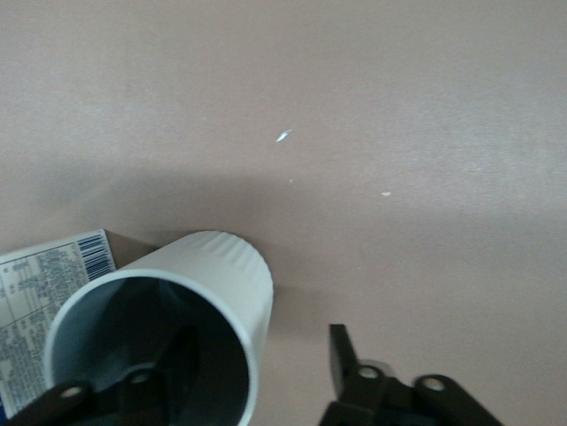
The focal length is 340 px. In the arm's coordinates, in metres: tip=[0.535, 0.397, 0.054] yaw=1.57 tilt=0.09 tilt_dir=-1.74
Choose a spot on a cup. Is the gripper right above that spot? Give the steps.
Cup: at (221, 266)
Where the gripper would land: (263, 339)
Gap right in the picture ≈ -0.018 m
Gap up in the picture ≈ 0.036 m
Picture right, in the arm's axes = (cos(yaw), sin(yaw)) = (cos(1.57), sin(1.57)) = (0.001, 1.000)
Picture up, in the arm's axes = (-sin(yaw), cos(yaw)) = (-1.000, 0.001)
Move = gap right × picture right + gap up × picture up = -0.018 × (0.001, 1.000) + 0.036 × (-1.000, 0.001) = (-0.036, -0.018) m
Target = tip + move = (0.535, 0.397) + (-0.036, -0.018) = (0.499, 0.379) m
Length of the move = √((-0.036)² + (-0.018)²) = 0.040 m
Lined up (within 0.02 m)? 0.040 ≥ 0.02, so no
